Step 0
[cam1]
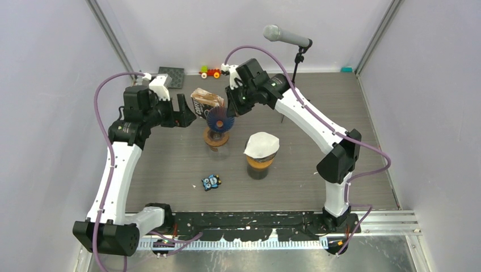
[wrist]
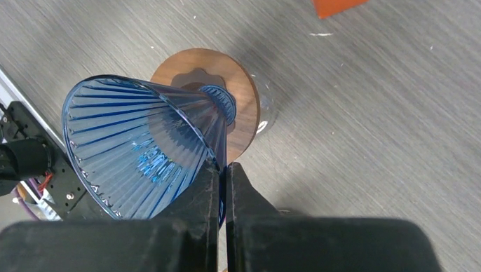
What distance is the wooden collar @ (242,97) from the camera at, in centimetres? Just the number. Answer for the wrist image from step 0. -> 23.3
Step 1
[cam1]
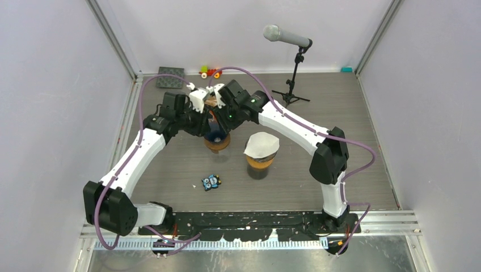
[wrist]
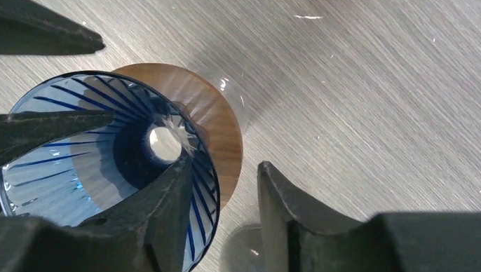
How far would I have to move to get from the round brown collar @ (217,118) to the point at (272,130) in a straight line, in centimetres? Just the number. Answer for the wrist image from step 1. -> 15.4
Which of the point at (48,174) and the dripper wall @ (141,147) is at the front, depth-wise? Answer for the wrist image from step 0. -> dripper wall @ (141,147)
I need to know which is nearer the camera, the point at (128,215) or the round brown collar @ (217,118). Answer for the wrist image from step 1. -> point at (128,215)
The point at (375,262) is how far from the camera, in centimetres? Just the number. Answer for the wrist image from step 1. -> 3.8
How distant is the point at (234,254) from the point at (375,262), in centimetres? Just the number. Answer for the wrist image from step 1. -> 32.5
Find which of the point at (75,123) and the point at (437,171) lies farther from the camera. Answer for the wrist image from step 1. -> point at (437,171)
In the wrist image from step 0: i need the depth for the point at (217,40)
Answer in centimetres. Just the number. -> 38.1
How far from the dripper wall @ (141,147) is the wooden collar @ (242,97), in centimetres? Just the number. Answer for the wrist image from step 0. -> 8.8
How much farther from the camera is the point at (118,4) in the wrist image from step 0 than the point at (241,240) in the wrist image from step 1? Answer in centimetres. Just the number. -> 7.9
